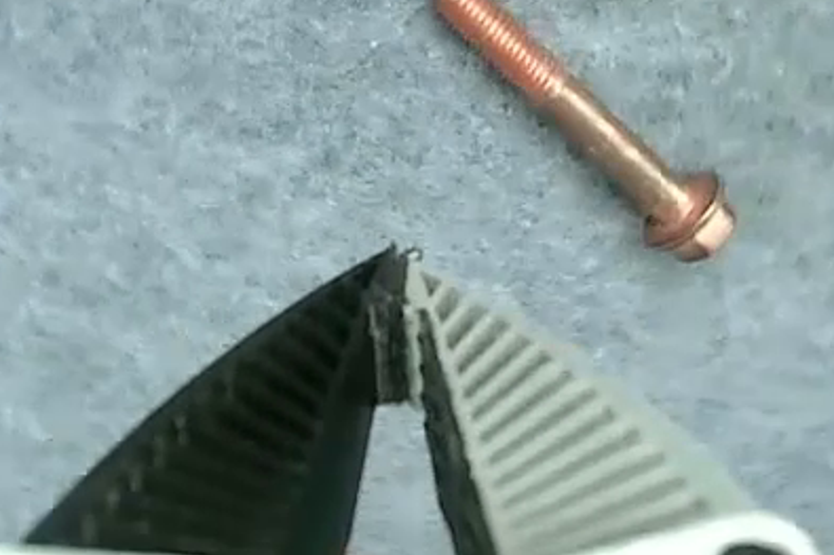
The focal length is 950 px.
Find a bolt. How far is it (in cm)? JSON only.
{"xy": [691, 220], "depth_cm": 19.2}
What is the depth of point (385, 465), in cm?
23.0
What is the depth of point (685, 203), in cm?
19.1
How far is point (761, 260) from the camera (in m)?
0.205
